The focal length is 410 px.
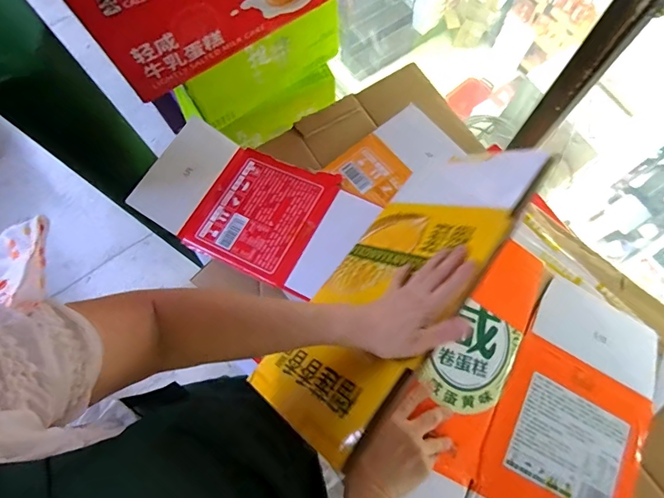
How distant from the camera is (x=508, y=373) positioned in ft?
1.782

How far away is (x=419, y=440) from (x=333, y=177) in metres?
0.432

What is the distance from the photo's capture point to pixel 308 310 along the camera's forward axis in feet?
1.277

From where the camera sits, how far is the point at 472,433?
518 millimetres

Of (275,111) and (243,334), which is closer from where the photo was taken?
(243,334)

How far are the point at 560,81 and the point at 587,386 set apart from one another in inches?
20.39

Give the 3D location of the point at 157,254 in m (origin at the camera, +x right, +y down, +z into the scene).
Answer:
(-0.696, 0.021, 1.637)

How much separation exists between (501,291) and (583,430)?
21.0 cm

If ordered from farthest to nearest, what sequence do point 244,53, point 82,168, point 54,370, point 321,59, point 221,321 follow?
point 321,59 → point 244,53 → point 82,168 → point 221,321 → point 54,370

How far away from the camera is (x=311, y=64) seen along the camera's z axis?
0.890 meters

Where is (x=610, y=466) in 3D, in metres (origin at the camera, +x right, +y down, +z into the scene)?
(0.369, 0.289, 0.543)

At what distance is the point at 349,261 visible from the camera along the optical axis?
22.80 inches

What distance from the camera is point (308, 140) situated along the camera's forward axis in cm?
76.6

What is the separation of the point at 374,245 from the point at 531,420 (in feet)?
1.012

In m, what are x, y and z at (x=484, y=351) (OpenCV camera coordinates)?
(0.199, 0.134, 0.536)

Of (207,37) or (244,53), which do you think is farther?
(244,53)

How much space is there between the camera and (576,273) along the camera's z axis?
25.53 inches

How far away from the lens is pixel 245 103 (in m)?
0.868

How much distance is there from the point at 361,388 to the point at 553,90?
66.8 centimetres

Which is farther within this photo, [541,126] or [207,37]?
[541,126]

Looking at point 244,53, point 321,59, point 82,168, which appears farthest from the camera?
point 321,59

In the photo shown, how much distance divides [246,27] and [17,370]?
0.574 meters

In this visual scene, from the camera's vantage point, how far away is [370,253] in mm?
561
